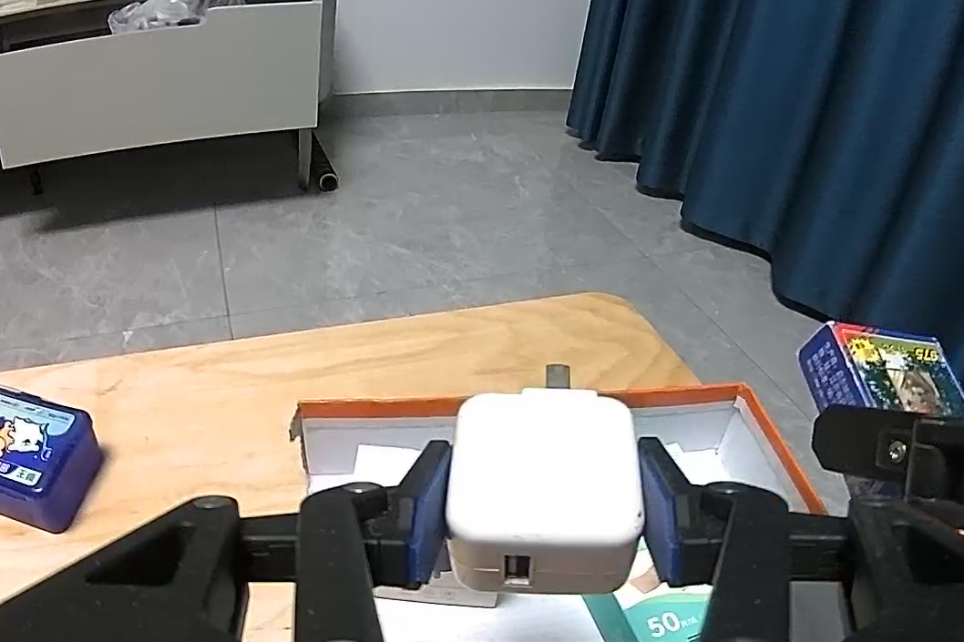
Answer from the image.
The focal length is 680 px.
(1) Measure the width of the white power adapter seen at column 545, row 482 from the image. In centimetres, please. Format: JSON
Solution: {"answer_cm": 3.8}
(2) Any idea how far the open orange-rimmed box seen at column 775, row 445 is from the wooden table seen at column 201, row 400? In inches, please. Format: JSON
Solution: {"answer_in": 12.2}
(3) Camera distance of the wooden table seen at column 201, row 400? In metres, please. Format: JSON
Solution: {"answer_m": 0.340}
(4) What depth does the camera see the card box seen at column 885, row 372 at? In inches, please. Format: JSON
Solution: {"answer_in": 7.2}
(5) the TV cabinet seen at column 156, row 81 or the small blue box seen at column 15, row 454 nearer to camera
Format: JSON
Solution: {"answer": "small blue box"}
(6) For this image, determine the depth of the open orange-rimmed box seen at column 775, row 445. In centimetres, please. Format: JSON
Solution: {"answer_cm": 32.4}
